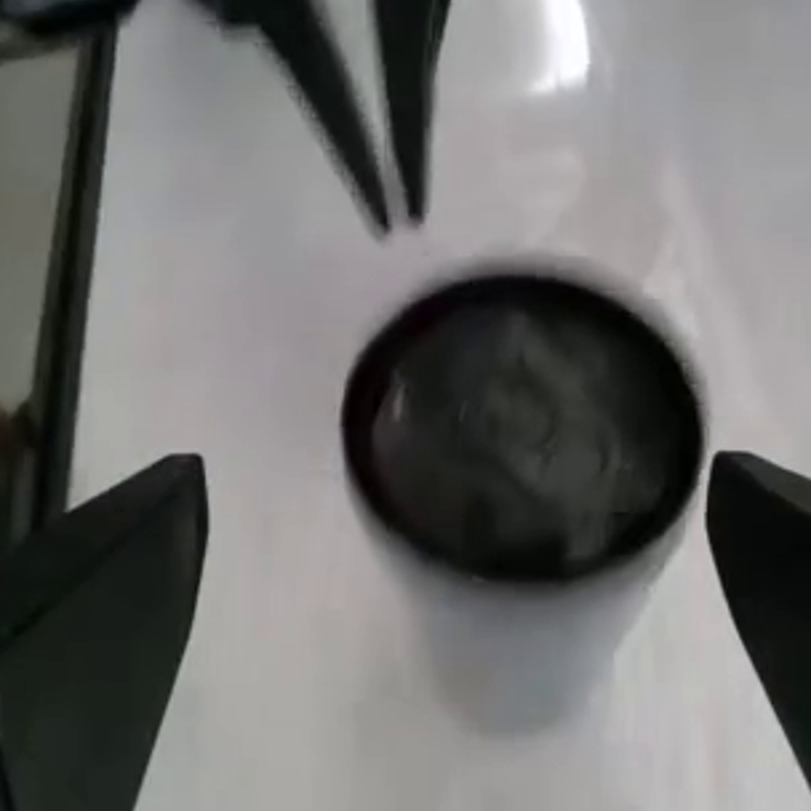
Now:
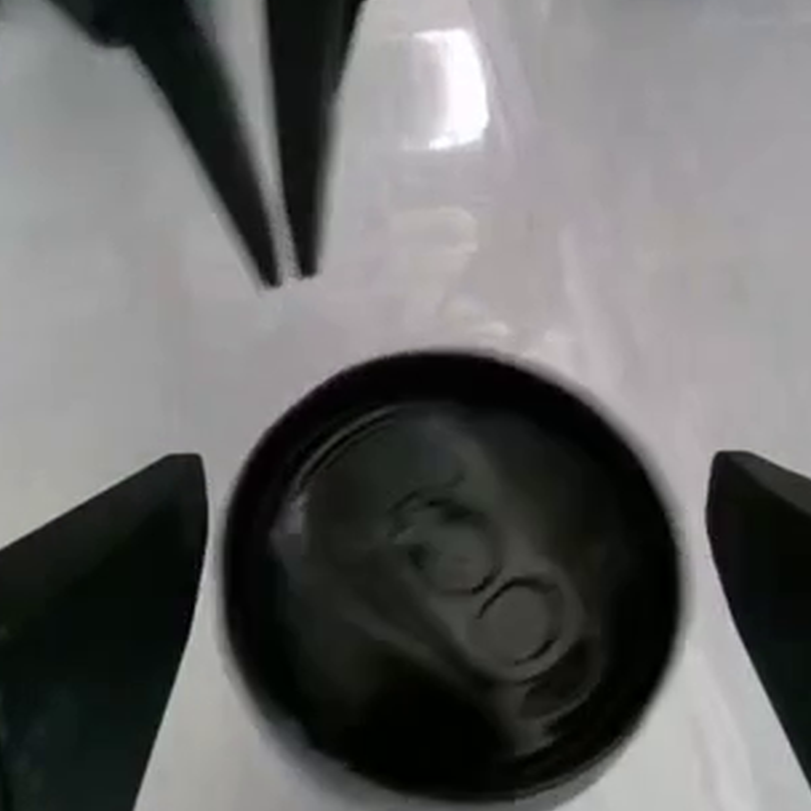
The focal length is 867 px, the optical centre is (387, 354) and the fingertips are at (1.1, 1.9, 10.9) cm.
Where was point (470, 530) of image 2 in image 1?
[538, 403]
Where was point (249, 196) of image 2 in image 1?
[365, 162]
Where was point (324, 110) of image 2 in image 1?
[426, 86]
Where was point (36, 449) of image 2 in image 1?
[187, 377]
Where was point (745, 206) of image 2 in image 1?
out of view
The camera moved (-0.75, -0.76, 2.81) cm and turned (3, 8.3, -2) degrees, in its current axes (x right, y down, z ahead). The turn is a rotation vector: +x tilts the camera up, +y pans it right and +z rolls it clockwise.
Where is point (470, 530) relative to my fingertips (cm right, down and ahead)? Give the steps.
In image 1: (538, 403)
Lens distortion: small
Corrected for the turn = (538, 403) rotated by (-3, -8.3, 2) degrees = (409, 451)
Shift in y = 451 - 530 = -79 px
Pixels from centre = 451 - 354 = 97 px
Depth = (focal length * move down - pixels from centre * move ahead) / shift = (867 * (-0.76) - 97 * 2.81) / (-79) = (-658.92 - 272.57) / (-79) = -931.49 / (-79) = 11.8 cm
Right of the camera = (x - centre x) * depth / focal length = (470 - 387) * 11.8 / 867 = 1.1 cm
Down from the camera = (y - centre y) * depth / focal length = (530 - 354) * 11.8 / 867 = 2.4 cm
From the fingertips = (right, down, depth) - fingertips = (1.1, 2.4, 11.8) - (1.1, 1.9, 10.9) = (0.0, 0.5, 0.9) cm
Would the fingertips close on that exact spot? maybe
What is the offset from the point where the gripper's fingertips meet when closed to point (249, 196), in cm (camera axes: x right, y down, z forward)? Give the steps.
In image 1: (365, 162)
Lens distortion: small
Corrected for the turn = (365, 162) rotated by (-3, -8.3, 2) degrees = (245, 204)
Shift in y = 204 - 196 = 8 px, too small to triangulate
Estimated depth: about 16.9 cm
Right of the camera = (x - centre x) * depth / focal length = (249 - 387) * 16.9 / 867 = -2.7 cm
Down from the camera = (y - centre y) * depth / focal length = (196 - 354) * 16.9 / 867 = -3.1 cm
From the fingertips = (right, down, depth) - fingertips = (-2.7, -3.1, 16.9) - (1.1, 1.9, 10.9) = (-3.8, -5.0, 6.0) cm
Would the fingertips close on that exact spot? no
